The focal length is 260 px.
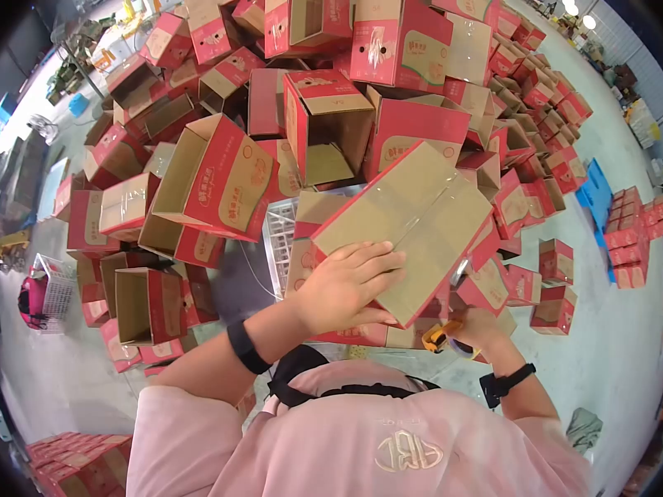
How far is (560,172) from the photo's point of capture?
1206 mm

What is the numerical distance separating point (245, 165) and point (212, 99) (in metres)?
0.726

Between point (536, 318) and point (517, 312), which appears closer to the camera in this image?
point (536, 318)

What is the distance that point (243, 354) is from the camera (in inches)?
10.13

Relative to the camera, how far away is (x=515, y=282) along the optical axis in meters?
1.042

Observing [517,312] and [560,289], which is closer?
[560,289]

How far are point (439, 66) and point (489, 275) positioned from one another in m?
0.853

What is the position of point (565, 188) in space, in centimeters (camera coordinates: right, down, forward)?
(167.1, -44.1, 120.1)

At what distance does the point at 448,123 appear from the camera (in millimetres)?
574

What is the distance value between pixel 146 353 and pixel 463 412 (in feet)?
4.425

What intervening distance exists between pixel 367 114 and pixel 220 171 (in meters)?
0.407

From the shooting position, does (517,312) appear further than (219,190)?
Yes

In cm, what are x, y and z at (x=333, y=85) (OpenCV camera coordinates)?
(0.2, -46.5, 62.0)

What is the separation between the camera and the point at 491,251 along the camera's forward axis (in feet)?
3.195

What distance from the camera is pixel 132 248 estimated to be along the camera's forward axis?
3.054 feet

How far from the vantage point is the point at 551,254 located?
1.310 m

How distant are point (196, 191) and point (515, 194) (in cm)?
135.5

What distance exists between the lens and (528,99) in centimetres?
139.0

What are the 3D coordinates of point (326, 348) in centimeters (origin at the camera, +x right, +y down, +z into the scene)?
(-2.7, 52.2, 126.6)

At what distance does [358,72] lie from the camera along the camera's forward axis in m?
0.610

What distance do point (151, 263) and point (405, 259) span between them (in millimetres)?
1032

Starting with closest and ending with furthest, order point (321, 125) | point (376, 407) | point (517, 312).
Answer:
point (376, 407) < point (321, 125) < point (517, 312)

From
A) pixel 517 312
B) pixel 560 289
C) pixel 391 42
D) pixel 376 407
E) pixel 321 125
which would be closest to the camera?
pixel 376 407
